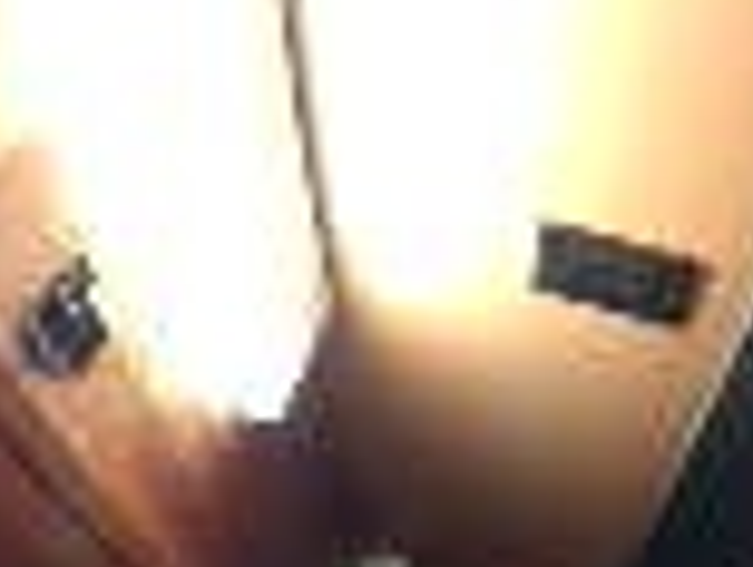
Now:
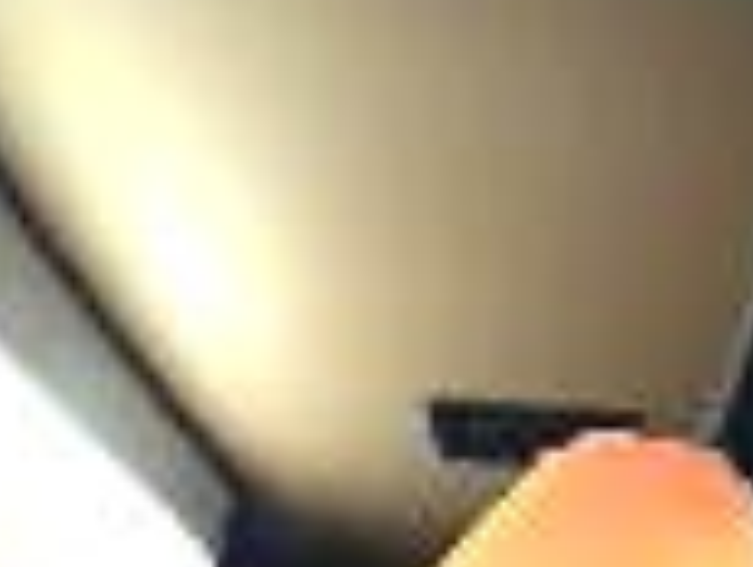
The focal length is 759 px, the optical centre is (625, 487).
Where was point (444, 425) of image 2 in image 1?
[546, 249]
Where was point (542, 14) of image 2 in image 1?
out of view
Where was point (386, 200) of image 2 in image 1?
[567, 39]
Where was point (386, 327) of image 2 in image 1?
[526, 151]
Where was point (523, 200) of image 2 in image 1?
[665, 57]
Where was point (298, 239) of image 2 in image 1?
[487, 60]
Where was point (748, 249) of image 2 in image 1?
out of view
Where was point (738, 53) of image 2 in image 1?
out of view
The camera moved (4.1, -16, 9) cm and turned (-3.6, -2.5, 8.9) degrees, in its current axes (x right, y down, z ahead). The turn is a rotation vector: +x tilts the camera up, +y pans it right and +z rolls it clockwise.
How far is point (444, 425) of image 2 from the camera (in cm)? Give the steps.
In image 1: (546, 249)
Lens distortion: small
With the camera's turn undone = (546, 249) rotated by (3.6, 2.5, -8.9) degrees = (538, 210)
Shift in y = 210 - 425 = -215 px
Pixels from centre = 210 - 487 = -277 px
Depth = (focal length · move down - pixels from centre · move ahead) / shift = (759 · (-16) - (-277) · 9) / (-215) = (-12144 - (-2493)) / (-215) = -9651 / (-215) = 44.9 cm
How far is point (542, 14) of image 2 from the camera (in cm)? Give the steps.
In image 1: out of view, so can't triangulate
Depth by eye ≈ 22.4 cm
